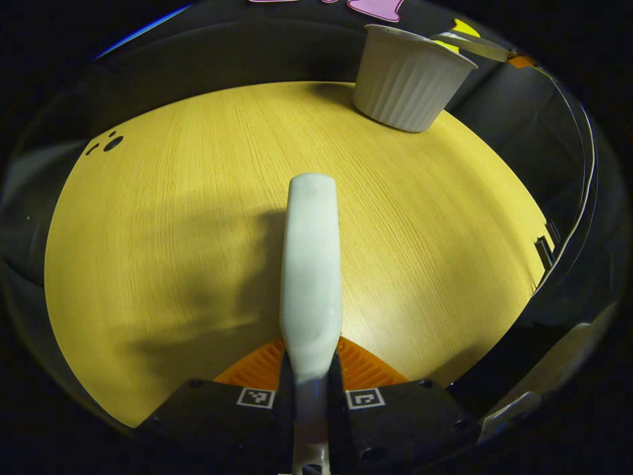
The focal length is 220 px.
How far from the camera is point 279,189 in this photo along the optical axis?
0.609 ft

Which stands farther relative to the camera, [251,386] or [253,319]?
[253,319]

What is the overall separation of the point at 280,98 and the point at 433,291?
0.35 m

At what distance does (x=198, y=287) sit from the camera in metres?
0.14

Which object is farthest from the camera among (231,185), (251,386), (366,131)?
(366,131)

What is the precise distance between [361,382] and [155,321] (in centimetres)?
15.9

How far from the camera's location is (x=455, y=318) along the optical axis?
0.16 meters

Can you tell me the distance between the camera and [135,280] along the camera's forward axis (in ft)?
0.43

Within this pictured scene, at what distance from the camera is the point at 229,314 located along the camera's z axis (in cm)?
13.7

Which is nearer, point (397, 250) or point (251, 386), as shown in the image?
point (251, 386)

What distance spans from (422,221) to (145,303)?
0.902 feet

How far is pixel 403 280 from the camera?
169 millimetres

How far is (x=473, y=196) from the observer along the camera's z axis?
235 millimetres

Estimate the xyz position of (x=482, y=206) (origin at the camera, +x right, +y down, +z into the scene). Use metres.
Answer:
(0.239, -0.052, 0.232)

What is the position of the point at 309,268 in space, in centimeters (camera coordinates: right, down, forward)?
(-0.3, 1.7, 10.2)

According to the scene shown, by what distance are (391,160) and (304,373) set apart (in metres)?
0.25

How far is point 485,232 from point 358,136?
0.715 feet

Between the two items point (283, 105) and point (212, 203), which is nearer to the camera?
point (212, 203)

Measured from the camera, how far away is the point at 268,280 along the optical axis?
5.97 inches

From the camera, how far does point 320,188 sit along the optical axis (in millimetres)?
126

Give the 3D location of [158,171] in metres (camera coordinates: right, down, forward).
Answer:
(-0.172, -0.084, 0.173)

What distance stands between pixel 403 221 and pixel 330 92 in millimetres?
295

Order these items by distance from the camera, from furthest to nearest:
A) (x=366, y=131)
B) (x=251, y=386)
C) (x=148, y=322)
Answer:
(x=366, y=131) > (x=148, y=322) > (x=251, y=386)
